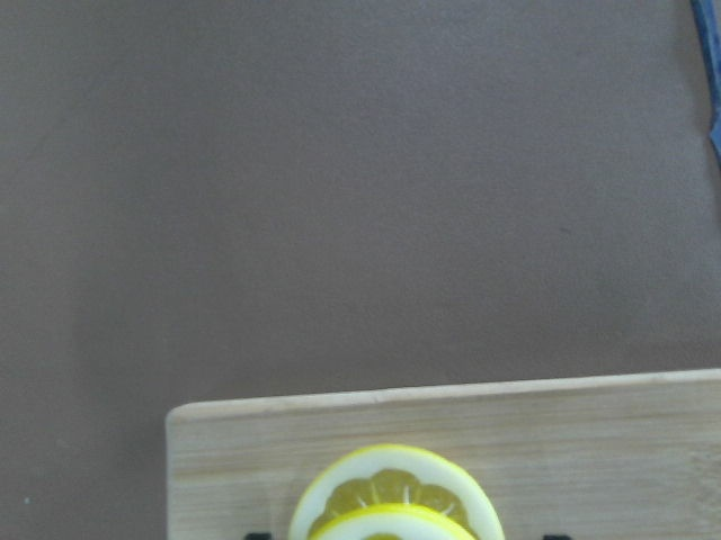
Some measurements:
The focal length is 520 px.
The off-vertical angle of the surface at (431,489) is 75°.
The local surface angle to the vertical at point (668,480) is 88°.
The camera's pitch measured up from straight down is 8°.
